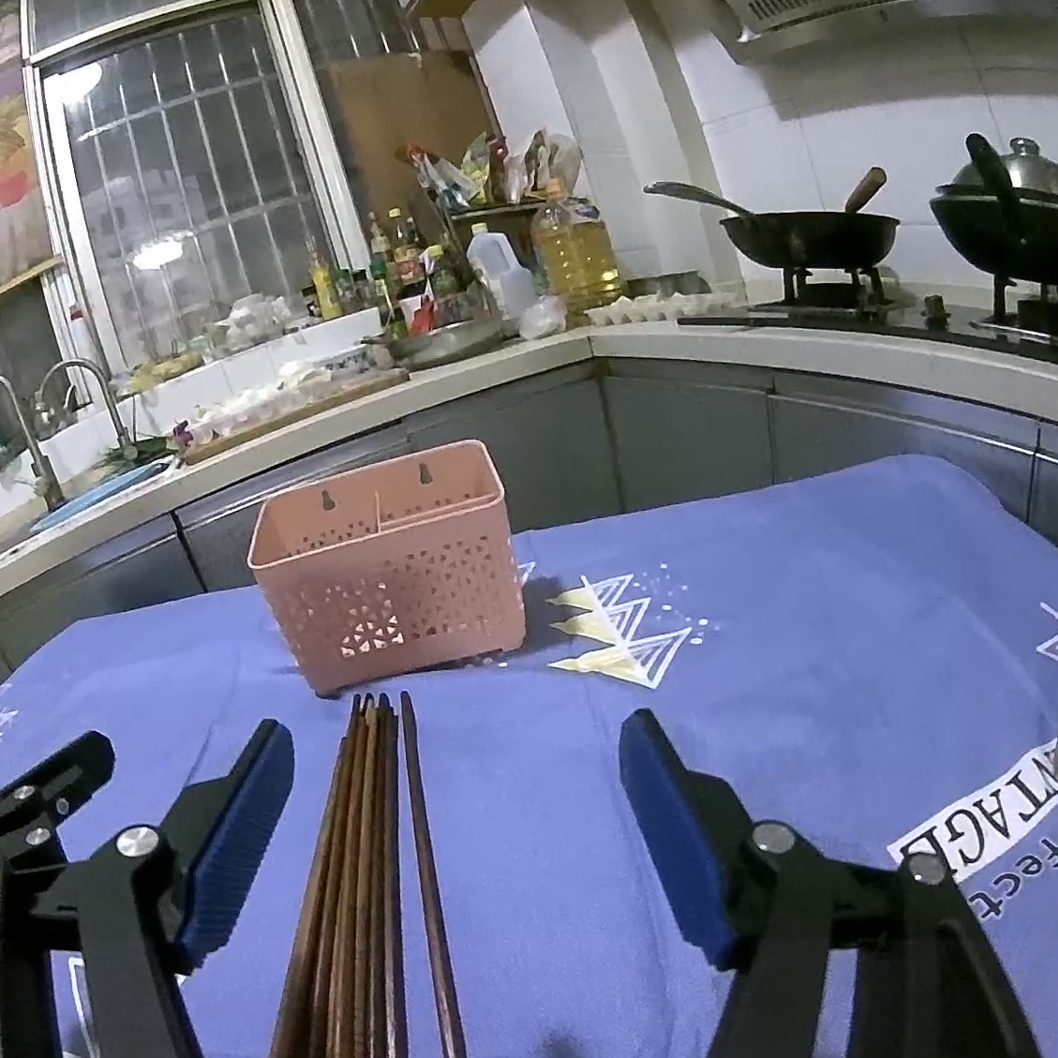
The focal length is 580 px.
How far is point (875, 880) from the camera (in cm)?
6.3
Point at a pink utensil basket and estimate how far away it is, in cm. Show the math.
Pixel: (390, 580)
Edges: (267, 601), (511, 539)
Size in pixels = √((511 - 267)² + (601 - 539)²) = 252 px
Real size ≈ 15.6 cm
Distance from the camera = focal length × real size / size in pixels = 580 × 15.6 / 252 = 35.9 cm
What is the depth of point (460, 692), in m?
0.350
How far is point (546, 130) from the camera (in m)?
1.045
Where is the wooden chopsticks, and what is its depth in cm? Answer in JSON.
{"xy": [371, 889], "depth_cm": 23.4}
